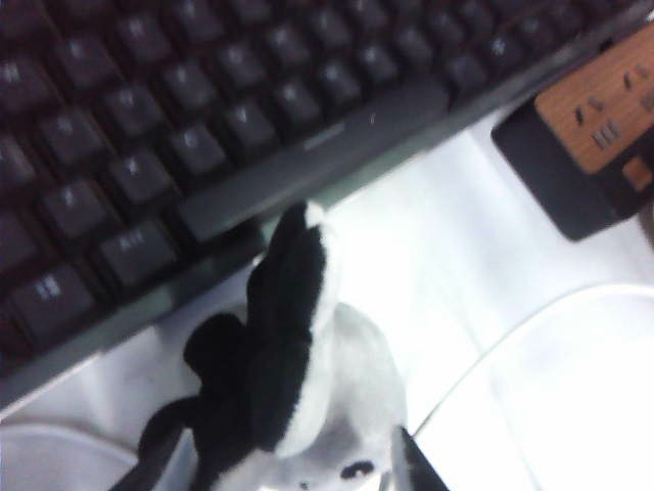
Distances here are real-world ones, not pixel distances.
how far between the point at (616, 439) and the point at (336, 54)
Answer: About 20.3 centimeters.
Which is farther away in this picture, the point at (495, 196) or the point at (336, 54)?
Answer: The point at (495, 196).
Between the point at (616, 439) and the point at (19, 42), which is at greater depth?
Answer: The point at (616, 439).
How much greater is the camera distance to the point at (570, 266) than to the point at (20, 238)?
Answer: About 10.6 centimeters.
How far would I have to move to get from the point at (570, 266) to the point at (19, 42) in a straight line?
Answer: About 23.6 centimeters.
